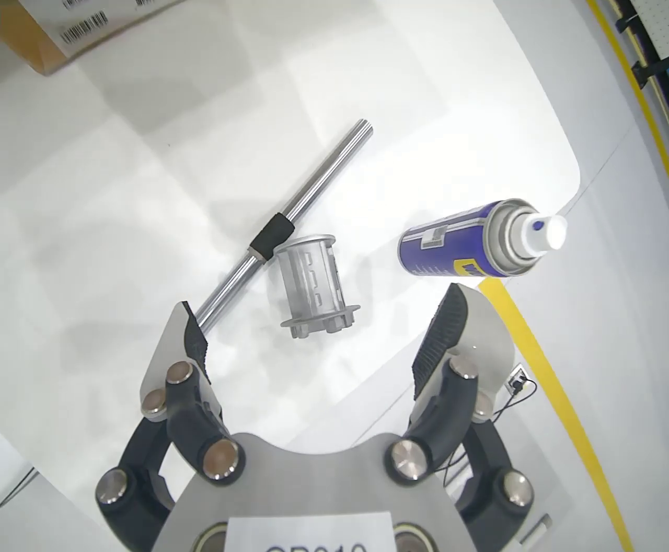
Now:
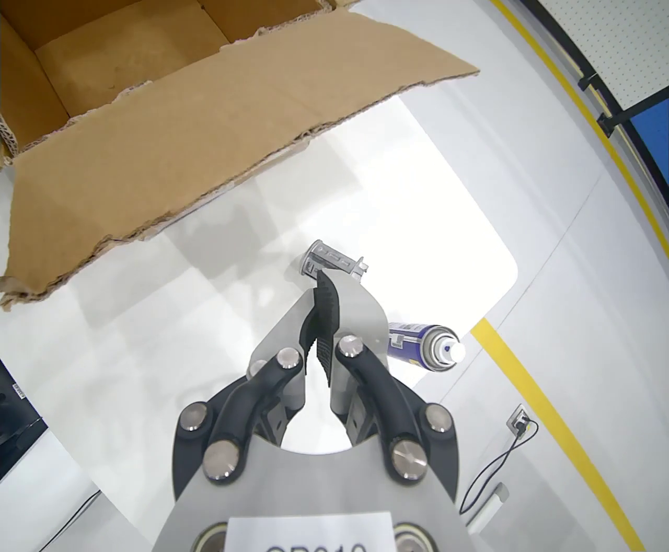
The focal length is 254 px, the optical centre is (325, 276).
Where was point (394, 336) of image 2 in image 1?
[428, 234]
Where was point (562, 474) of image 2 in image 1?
[552, 434]
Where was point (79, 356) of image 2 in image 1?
out of view
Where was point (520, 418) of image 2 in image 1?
[518, 377]
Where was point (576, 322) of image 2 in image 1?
[586, 285]
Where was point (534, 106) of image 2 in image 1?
[572, 44]
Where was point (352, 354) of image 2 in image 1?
moved
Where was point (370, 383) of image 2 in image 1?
on the gripper
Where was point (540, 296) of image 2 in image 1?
[554, 255]
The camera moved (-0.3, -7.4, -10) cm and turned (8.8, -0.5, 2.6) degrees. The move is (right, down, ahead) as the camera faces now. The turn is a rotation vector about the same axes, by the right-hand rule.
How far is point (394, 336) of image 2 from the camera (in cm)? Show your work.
Same point in image 1: (428, 234)
Lens distortion: small
With the camera's turn undone = (428, 234) rotated by (-8.8, 0.5, -2.6) degrees = (428, 269)
Disparity in y = 269 - 336 = -67 px
Pixels from centre = 269 - 276 = -7 px
Depth = (focal length * move down - pixels from centre * move ahead) / disparity = (254 * (-7.4) - (-7) * (-10)) / (-67) = (-1879.6 - 70) / (-67) = -1949.6 / (-67) = 29.1 cm
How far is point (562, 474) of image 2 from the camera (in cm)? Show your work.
Same point in image 1: (552, 434)
Lens distortion: too large to triangulate
Estimated depth ≈ 109.4 cm
